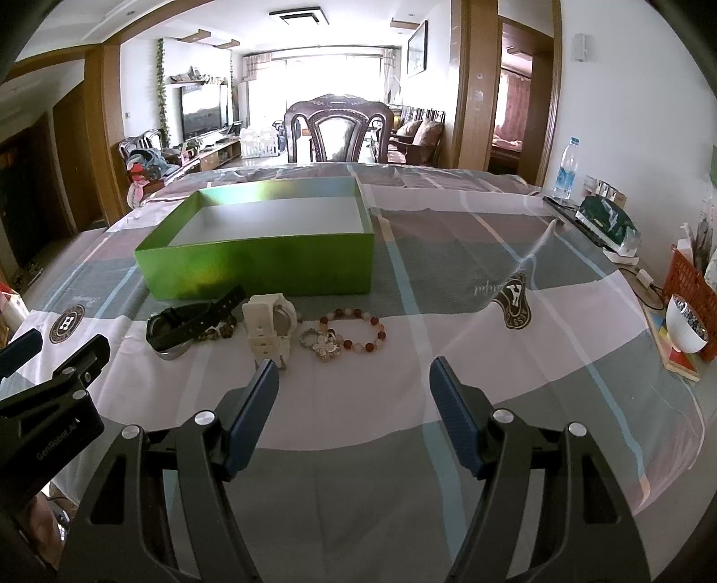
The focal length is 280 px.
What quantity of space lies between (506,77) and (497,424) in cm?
585.6

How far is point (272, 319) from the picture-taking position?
0.187m

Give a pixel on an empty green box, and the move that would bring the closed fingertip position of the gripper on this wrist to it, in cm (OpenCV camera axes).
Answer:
(260, 265), offset (-9.6, -6.3, 14.0)

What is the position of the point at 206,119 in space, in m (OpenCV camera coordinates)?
(-2.555, -2.983, 3.584)

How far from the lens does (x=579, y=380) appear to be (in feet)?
0.668

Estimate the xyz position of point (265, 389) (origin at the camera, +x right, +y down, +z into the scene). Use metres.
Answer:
(-0.034, 0.037, 0.096)

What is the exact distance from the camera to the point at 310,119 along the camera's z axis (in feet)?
3.171

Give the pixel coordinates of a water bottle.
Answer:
(567, 168)

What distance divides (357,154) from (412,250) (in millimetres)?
836

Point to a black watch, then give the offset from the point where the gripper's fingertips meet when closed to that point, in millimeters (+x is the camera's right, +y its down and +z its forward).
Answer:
(188, 323), offset (-157, -6, 96)

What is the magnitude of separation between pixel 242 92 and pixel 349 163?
5.662 meters

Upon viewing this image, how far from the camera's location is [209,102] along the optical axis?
3.521 metres

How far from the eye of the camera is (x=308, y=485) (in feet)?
0.489

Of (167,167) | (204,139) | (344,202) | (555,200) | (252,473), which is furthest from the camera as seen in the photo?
(204,139)

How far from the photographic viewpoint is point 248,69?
403.9cm

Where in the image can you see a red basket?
(693, 287)

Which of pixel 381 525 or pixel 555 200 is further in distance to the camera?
pixel 555 200

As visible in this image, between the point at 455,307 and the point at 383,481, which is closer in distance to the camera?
the point at 383,481

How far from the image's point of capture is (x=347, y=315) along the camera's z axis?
11.10 inches

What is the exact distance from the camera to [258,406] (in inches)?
3.41

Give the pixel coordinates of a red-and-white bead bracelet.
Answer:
[359, 330]

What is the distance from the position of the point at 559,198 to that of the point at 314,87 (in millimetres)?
5772

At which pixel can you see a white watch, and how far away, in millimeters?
(269,325), 188 millimeters
